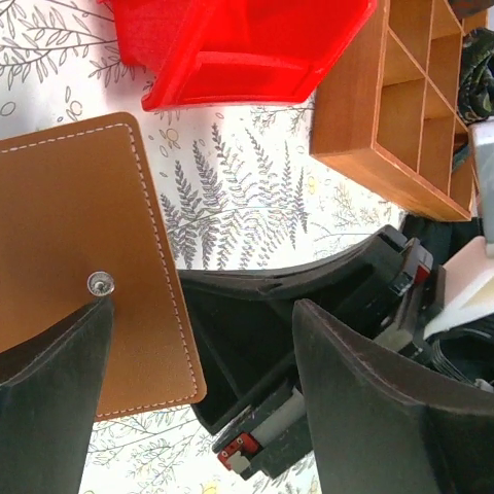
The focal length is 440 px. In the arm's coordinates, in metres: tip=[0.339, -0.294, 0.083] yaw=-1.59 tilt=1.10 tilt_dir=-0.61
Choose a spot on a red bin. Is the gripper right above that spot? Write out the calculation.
Red bin: at (236, 57)
Going straight down, the gripper lands at: (185, 304)
Gap right in the picture ≈ 0.050 m
Gap up in the picture ≈ 0.105 m
Picture right, in the arm's axes = (cos(yaw), sin(yaw)) = (cos(-1.59), sin(-1.59)) = (-0.019, -1.000)
Picture up, in the arm's axes = (-sin(yaw), cos(yaw)) = (1.000, -0.019)
Move = gap right × picture right + gap up × picture up = 0.050 × (-0.019, -1.000) + 0.105 × (1.000, -0.019) = (0.104, -0.052) m
New position = tip + move = (0.339, -0.294) + (0.104, -0.052) = (0.443, -0.346) m
Distance to move = √(0.104² + (-0.052)²) = 0.116 m
Lined up (within 0.02 m)? 0.116 ≥ 0.02, so no
